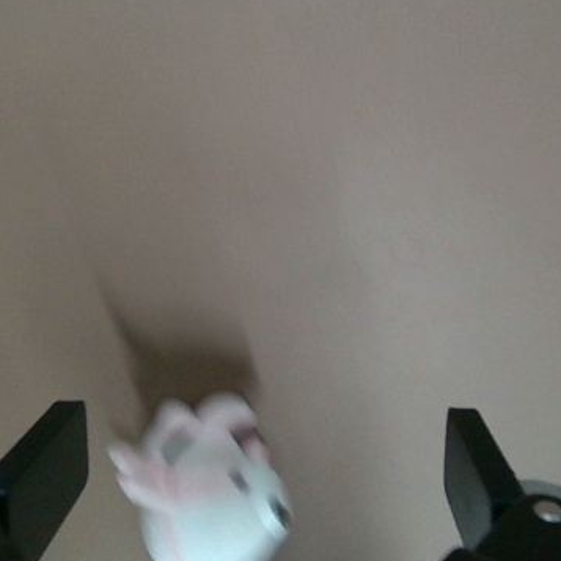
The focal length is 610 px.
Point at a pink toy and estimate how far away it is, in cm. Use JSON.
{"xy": [203, 486], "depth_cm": 47.7}
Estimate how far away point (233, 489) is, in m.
0.48
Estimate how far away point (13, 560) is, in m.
0.08
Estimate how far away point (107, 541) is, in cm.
65.4
